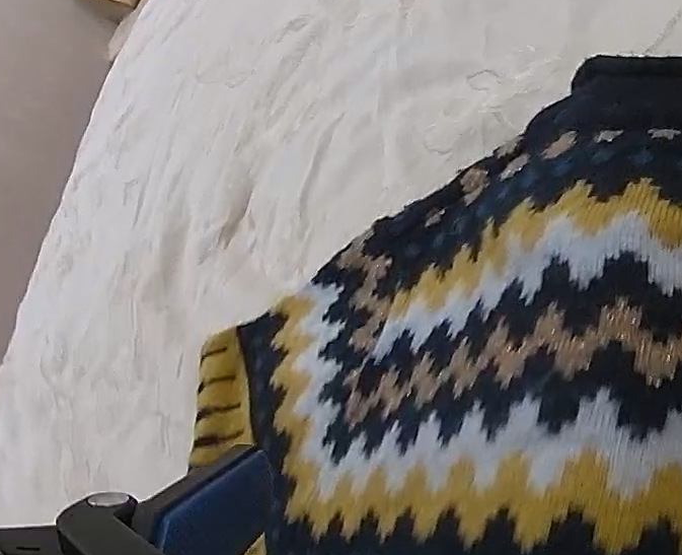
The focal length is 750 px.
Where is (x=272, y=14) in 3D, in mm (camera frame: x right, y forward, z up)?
(-55, 513, 184)

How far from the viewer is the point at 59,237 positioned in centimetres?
69.6

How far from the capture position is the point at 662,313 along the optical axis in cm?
14.2

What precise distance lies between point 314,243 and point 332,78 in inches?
4.19

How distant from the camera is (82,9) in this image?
1.488 meters

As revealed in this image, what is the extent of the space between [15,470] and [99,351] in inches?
5.74

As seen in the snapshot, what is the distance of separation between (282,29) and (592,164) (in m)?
0.356

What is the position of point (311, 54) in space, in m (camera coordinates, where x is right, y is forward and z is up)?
(-0.021, 0.432, 0.130)

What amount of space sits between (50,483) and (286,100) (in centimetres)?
29.7

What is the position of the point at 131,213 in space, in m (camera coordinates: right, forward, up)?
(-0.160, 0.553, 0.047)

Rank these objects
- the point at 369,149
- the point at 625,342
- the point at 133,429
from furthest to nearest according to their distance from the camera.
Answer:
the point at 133,429
the point at 369,149
the point at 625,342

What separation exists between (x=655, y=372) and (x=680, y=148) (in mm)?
56

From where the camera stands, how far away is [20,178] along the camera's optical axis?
138.4 centimetres

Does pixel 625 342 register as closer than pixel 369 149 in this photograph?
Yes

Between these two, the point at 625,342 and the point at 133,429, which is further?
the point at 133,429

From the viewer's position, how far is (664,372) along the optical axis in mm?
140

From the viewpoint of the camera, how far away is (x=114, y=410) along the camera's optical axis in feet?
1.442

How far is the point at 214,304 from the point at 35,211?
114.4 cm

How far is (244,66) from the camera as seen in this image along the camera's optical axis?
1.657 feet

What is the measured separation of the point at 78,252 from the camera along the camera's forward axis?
0.626m

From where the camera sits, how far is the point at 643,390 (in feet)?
0.461

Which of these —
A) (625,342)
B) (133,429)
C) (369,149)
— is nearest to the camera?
(625,342)
